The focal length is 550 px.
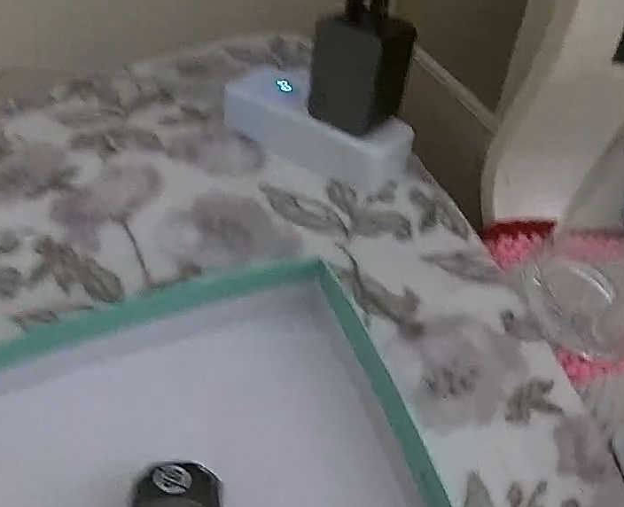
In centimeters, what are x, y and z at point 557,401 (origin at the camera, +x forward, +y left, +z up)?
(23.7, -11.9, -6.4)

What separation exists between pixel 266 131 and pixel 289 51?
14.6 centimetres

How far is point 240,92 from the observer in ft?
1.126

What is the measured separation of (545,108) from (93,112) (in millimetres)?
301

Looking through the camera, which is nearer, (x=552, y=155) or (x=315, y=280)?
(x=315, y=280)

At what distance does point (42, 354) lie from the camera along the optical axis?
0.212 meters

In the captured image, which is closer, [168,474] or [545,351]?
[168,474]

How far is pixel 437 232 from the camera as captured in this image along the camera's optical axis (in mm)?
307

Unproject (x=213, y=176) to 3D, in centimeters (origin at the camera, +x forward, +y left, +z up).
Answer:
(32.6, 5.8, 4.8)

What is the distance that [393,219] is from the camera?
312 millimetres

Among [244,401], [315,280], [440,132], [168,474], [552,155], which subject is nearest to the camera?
[168,474]

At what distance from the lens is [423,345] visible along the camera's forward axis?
0.251 metres

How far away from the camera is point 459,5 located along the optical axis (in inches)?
20.02

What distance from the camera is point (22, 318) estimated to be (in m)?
0.248

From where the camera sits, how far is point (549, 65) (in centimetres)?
25.7

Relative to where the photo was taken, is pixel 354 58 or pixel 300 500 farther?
pixel 354 58

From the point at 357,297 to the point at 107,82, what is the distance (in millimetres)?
287

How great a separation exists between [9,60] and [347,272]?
36.5 cm

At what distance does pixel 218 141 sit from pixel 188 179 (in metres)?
0.043

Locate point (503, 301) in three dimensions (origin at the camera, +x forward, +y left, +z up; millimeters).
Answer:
(276, -101, -21)

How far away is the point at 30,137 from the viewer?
14.07 inches

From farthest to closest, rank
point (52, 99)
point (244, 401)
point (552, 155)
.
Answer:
point (52, 99) → point (552, 155) → point (244, 401)

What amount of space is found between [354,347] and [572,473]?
0.114m
